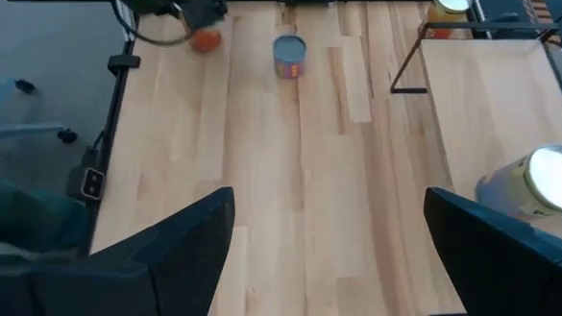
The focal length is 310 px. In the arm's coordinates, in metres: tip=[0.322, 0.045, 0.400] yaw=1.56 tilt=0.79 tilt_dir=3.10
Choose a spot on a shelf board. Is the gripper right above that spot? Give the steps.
Shelf board: pixel (490, 95)
Going straight down, the gripper lands at: (304, 269)
Offset right in the image ≈ 0.263 m
Offset up in the image ≈ 0.225 m
Image right, in the arm's axes = (cos(yaw), sin(yaw)) = (cos(1.56), sin(1.56)) = (0.011, 1.000)
Image up, in the arm's axes = (-sin(yaw), cos(yaw)) = (-1.000, 0.011)
Move = offset right × image right + offset up × image up = 0.263 × (0.011, 1.000) + 0.225 × (-1.000, 0.011) = (-0.222, 0.265) m
Goal = tip + move = (0.322, 0.045) + (-0.222, 0.265) = (0.100, 0.310) m
Length of the move = √((-0.222)² + 0.265²) = 0.346 m
Lined up (within 0.02 m)? 0.346 ≥ 0.02, so no
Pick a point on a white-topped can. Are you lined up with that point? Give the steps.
White-topped can: pixel (538, 186)
Going straight down, the gripper lands at: (304, 269)
Offset right in the image ≈ 0.214 m
Offset up in the image ≈ 0.059 m
Image right, in the arm's axes = (cos(yaw), sin(yaw)) = (cos(1.56), sin(1.56)) = (0.011, 1.000)
Image up, in the arm's axes = (-sin(yaw), cos(yaw)) = (-1.000, 0.011)
Move = offset right × image right + offset up × image up = 0.214 × (0.011, 1.000) + 0.059 × (-1.000, 0.011) = (-0.057, 0.215) m
Goal = tip + move = (0.322, 0.045) + (-0.057, 0.215) = (0.265, 0.260) m
Length of the move = √((-0.057)² + 0.215²) = 0.222 m
Lined up (within 0.02 m)? 0.222 ≥ 0.02, so no
